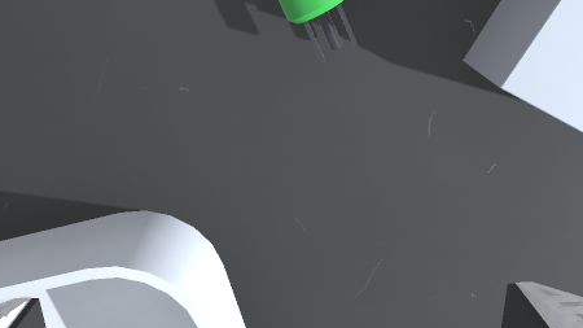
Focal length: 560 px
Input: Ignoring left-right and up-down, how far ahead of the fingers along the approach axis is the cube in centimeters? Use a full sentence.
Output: Only counting the approach direction, the cube is forward of the fingertip plane by 8.8 centimeters.
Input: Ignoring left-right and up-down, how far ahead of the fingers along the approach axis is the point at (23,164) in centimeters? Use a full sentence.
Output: Only counting the approach direction, the point at (23,164) is forward of the fingertip plane by 13.8 centimeters.
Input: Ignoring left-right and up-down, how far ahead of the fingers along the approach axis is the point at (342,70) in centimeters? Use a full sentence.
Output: Only counting the approach direction, the point at (342,70) is forward of the fingertip plane by 13.4 centimeters.
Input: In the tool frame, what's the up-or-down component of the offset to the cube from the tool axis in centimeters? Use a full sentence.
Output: The vertical component of the cube's offset from the gripper axis, in the wrist image, is 4.6 centimeters up.
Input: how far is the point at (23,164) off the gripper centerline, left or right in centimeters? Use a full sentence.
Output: To line the gripper up with the point at (23,164), it needs to move 11.1 centimeters to the left.
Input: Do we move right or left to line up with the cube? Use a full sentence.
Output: To line up with the cube, the gripper must shift right.
